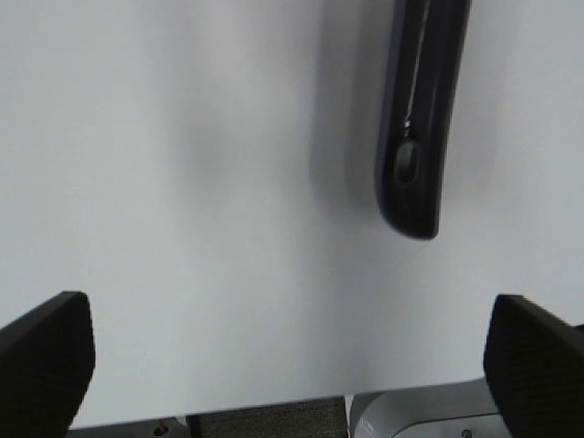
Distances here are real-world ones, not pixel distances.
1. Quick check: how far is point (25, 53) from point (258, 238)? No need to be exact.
Roughly 6 inches.
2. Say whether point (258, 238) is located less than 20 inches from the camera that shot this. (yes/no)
Yes.
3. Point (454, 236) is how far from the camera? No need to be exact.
Roughly 11 inches.
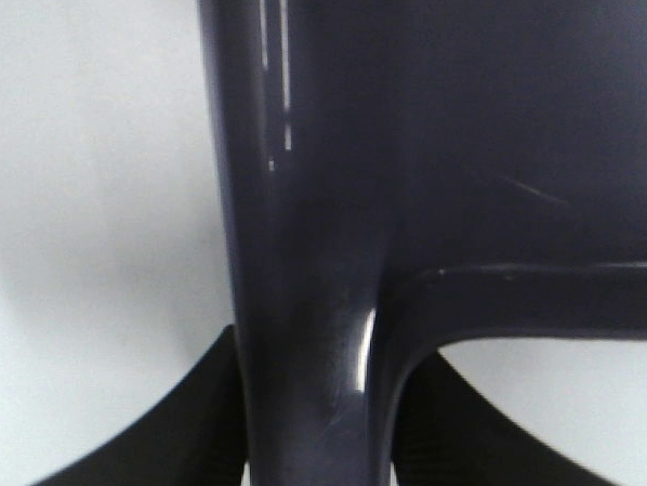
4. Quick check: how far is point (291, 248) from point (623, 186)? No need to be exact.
Roughly 3 inches.
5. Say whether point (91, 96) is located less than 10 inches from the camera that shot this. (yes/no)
Yes.
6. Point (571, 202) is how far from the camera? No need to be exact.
Roughly 5 inches.
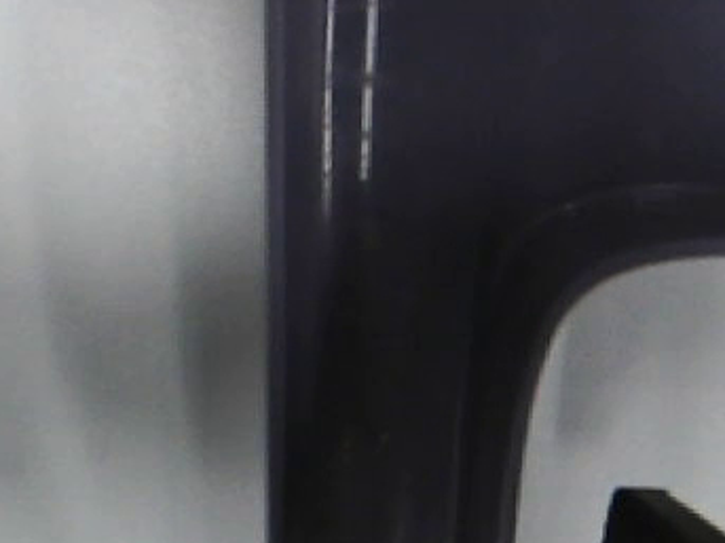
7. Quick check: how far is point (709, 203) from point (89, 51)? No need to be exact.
Roughly 3 inches.
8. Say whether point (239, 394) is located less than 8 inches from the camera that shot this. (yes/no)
Yes.
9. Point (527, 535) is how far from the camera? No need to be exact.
Roughly 7 inches.
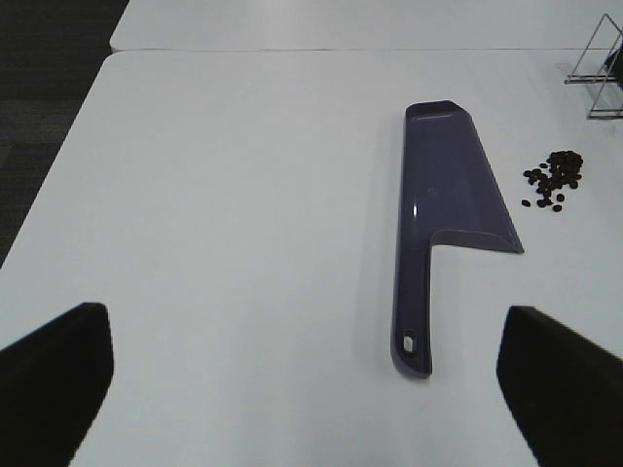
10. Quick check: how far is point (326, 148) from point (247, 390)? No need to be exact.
Roughly 11 inches.
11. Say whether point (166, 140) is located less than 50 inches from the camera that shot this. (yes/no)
Yes.
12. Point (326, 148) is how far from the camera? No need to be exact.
Roughly 22 inches.
